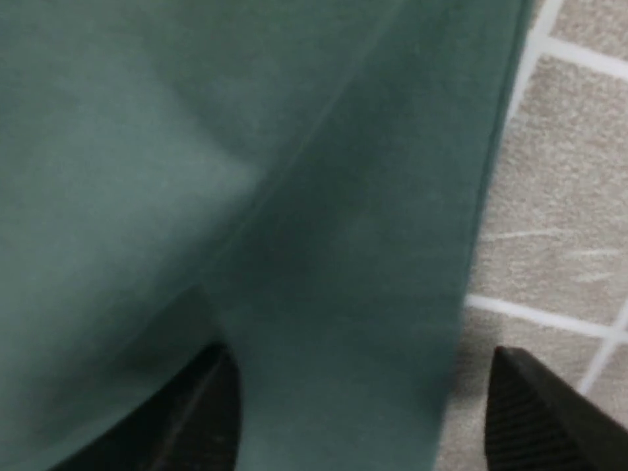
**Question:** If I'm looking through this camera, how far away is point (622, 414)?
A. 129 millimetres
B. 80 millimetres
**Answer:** A. 129 millimetres

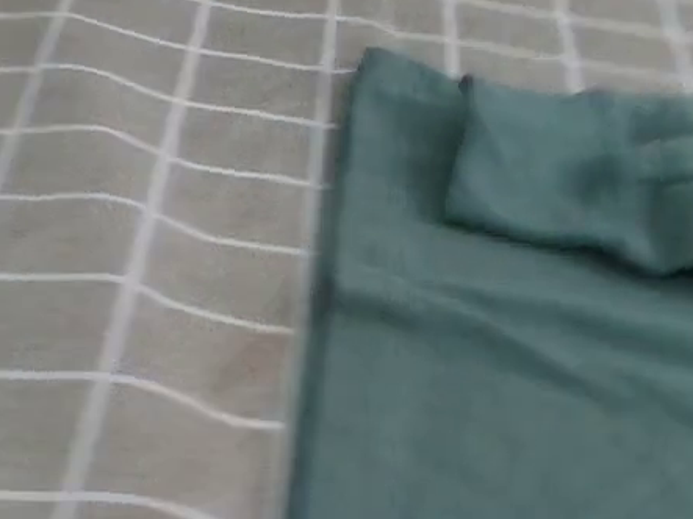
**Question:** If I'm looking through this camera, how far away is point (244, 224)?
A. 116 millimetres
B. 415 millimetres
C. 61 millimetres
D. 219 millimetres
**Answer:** B. 415 millimetres

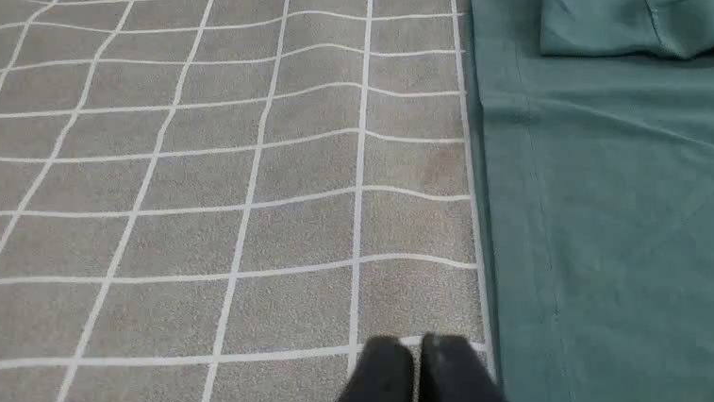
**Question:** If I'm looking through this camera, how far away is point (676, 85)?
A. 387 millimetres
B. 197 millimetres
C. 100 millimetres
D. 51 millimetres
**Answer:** A. 387 millimetres

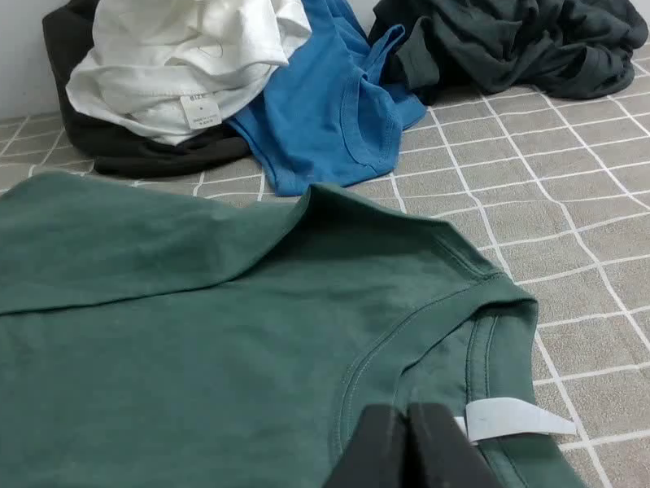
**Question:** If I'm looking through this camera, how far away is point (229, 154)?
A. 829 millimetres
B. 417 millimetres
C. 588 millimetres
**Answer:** C. 588 millimetres

